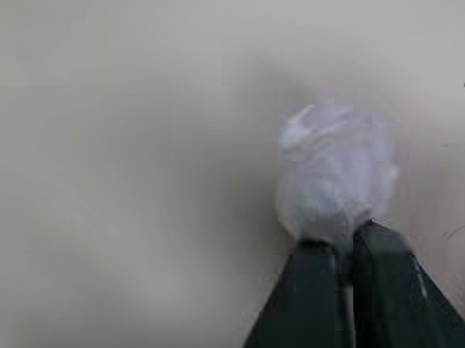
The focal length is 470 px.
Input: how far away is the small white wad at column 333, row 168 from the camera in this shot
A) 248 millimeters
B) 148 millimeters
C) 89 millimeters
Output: C)
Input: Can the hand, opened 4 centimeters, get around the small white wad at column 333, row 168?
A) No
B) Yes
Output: B)
